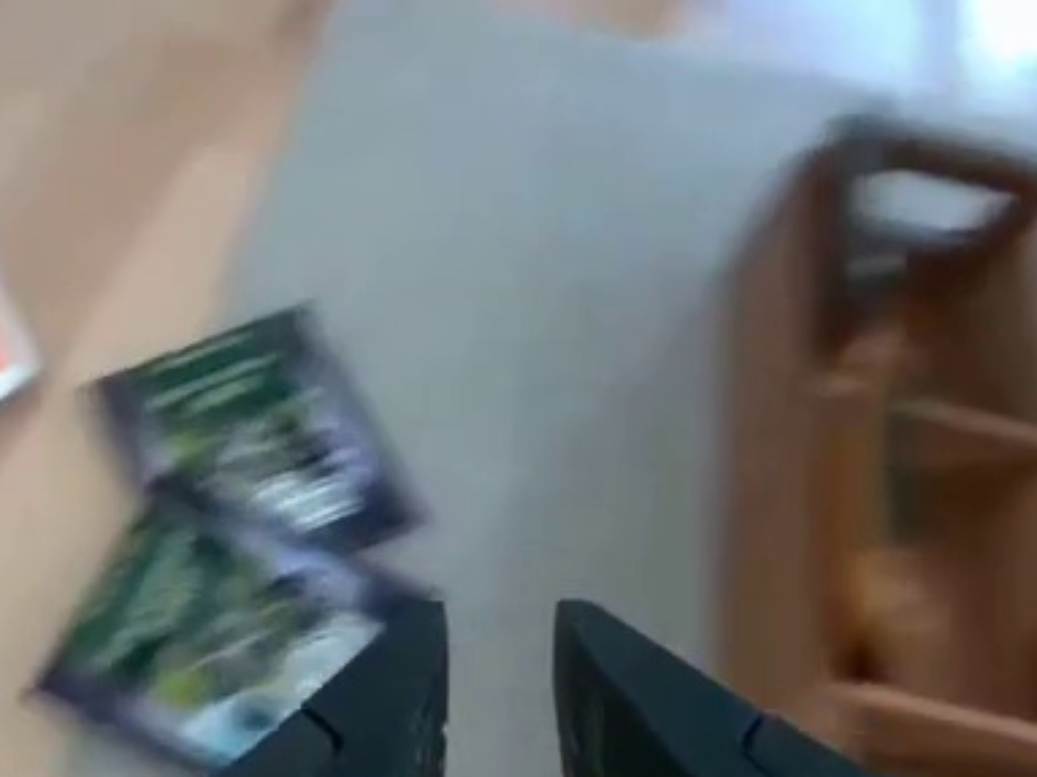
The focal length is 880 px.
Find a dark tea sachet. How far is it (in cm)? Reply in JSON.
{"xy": [239, 418], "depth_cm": 23.8}
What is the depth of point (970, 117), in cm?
36.7
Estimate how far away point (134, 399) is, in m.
0.236
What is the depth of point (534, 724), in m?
0.213
